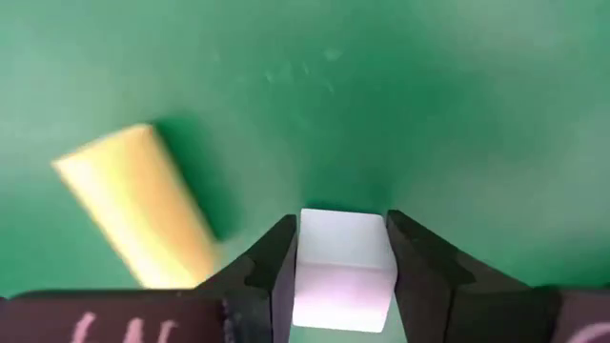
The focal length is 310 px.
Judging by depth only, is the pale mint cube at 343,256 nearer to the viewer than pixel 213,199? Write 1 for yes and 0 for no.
1

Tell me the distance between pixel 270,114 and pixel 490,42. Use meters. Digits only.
0.071

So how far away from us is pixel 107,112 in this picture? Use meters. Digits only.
0.124

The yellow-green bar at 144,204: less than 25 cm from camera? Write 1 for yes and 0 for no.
1

